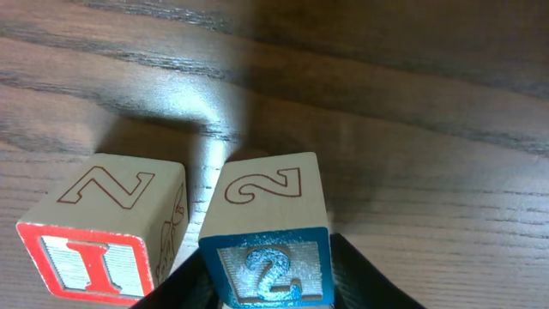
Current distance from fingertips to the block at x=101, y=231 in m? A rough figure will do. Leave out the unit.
0.05
